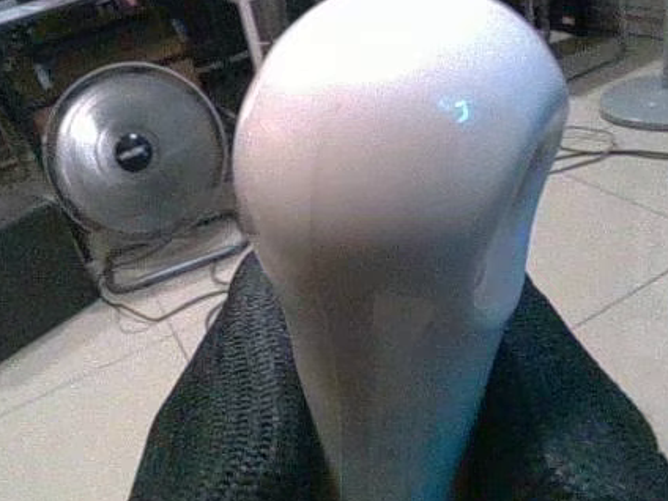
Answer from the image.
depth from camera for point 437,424 6.2 cm
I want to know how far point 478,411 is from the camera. 7.2 cm
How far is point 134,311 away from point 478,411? 142.5 cm
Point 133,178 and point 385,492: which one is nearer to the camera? Point 385,492
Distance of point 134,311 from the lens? 141.7 cm
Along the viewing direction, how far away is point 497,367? 7.0 cm
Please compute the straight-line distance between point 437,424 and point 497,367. 1.2 cm
